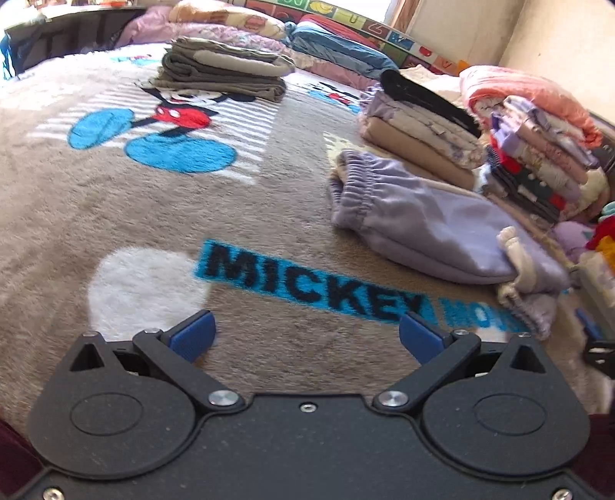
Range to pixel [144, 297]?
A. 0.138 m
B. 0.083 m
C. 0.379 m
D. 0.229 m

A.

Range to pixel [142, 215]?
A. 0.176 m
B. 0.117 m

A.

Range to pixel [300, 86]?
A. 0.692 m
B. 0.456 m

A.

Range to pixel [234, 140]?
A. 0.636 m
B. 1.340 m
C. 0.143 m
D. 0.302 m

D.

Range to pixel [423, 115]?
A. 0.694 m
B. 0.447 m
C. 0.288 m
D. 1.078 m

B.

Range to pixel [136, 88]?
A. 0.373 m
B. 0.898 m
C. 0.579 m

A.

